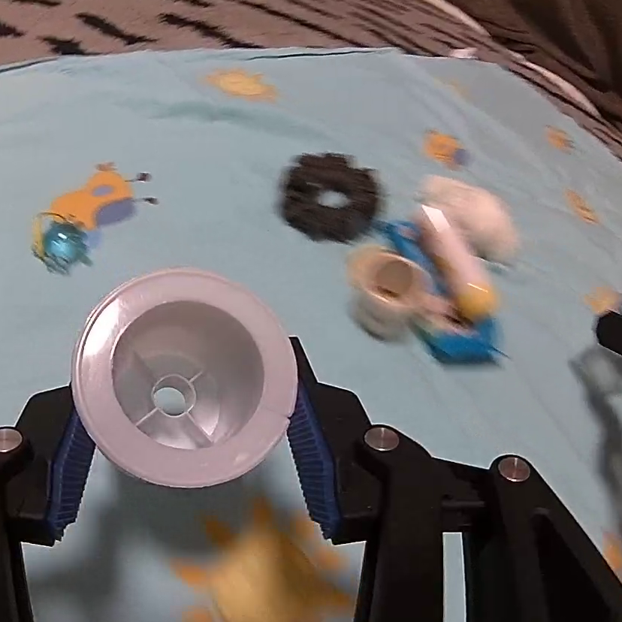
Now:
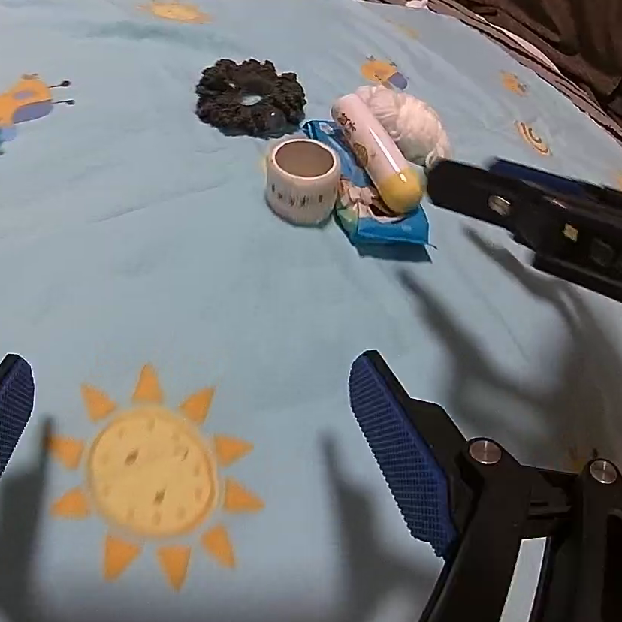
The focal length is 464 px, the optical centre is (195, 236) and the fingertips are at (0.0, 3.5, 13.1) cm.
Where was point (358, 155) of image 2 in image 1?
[437, 262]
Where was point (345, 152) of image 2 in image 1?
[424, 259]
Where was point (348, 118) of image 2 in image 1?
[430, 227]
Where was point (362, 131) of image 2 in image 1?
[443, 241]
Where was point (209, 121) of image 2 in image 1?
[294, 225]
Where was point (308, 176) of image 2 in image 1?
[398, 296]
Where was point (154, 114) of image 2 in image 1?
[238, 216]
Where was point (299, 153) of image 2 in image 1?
[388, 271]
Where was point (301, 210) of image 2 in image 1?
[389, 328]
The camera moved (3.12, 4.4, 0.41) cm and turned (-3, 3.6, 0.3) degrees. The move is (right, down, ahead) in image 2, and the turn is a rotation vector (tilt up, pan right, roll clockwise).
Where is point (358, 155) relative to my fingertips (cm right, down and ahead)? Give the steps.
Same point in image 1: (437, 262)
Lens distortion: too large to triangulate
Depth by eye ≈ 21.9 cm
Right of the camera ≈ 8.1 cm
Down from the camera ≈ -4.0 cm
Offset = (right, down, depth) - fingertips = (8.1, -4.0, 21.9) - (0.0, 3.5, 13.1) = (8.1, -7.5, 8.8) cm
Between the fingers? no
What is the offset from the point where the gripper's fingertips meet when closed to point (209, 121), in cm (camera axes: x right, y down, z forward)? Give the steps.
Same point in image 1: (294, 225)
Lens distortion: small
Without the rotation = (294, 225) rotated by (3, -3.6, -0.3) degrees = (264, 200)
Parallax in y = 200 - 121 = 79 px
Pixels from centre = 200 - 236 = -36 px
Depth = (focal length × move down - pixels from centre × move ahead) / parallax = (464 × 4.4 - (-36) × 0.41) / 79 = (2041.6 - (-14.76)) / 79 = 2056.36 / 79 = 26.0 cm
Right of the camera ≈ 0.8 cm
Down from the camera ≈ -6.6 cm
Offset = (right, down, depth) - fingertips = (0.8, -6.6, 26.0) - (0.0, 3.5, 13.1) = (0.8, -10.1, 12.9) cm
Between the fingers? no
